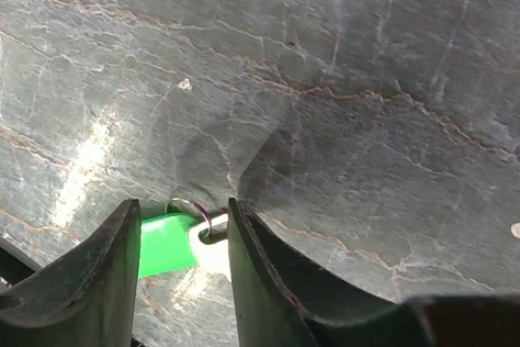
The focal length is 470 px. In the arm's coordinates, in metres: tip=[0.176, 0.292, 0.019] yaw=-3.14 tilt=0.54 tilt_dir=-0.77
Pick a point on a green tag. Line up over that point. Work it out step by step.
Green tag: pixel (167, 256)
Spot straight below the gripper: (195, 195)
Gap right in the picture ≈ -0.010 m
Gap up in the picture ≈ -0.027 m
Picture right, in the arm's axes = (cos(yaw), sin(yaw)) = (cos(-3.14), sin(-3.14)) = (-1.000, -0.002)
Picture up, in the arm's axes = (-sin(yaw), cos(yaw)) = (0.002, -1.000)
Move = gap right · picture right + gap up · picture up = -0.010 · (-1.000, -0.002) + (-0.027) · (0.002, -1.000) = (0.010, 0.027) m
New position = tip + move = (0.176, 0.292) + (0.010, 0.027) = (0.186, 0.319) m
Length of the move = √(0.010² + 0.027²) = 0.029 m
Lined up already (within 0.02 m)? 0.029 ≥ 0.02, so no
